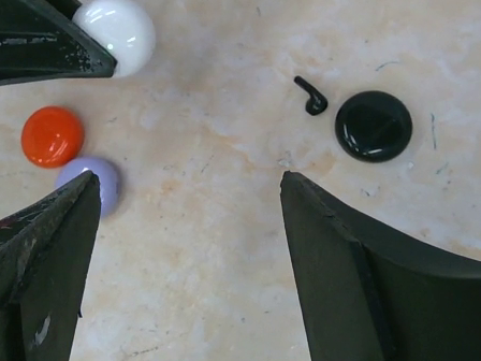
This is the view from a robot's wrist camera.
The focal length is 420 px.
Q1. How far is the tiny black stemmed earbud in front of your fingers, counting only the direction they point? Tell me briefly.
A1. Around 4.8 in forward.

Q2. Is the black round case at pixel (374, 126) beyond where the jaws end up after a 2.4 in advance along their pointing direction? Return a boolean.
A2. true

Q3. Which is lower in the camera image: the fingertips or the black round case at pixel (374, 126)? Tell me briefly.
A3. In the camera image, the fingertips appear lower than the black round case at pixel (374, 126).

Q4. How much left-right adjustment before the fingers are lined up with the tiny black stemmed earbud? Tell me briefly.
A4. Should be 3.1 in right.

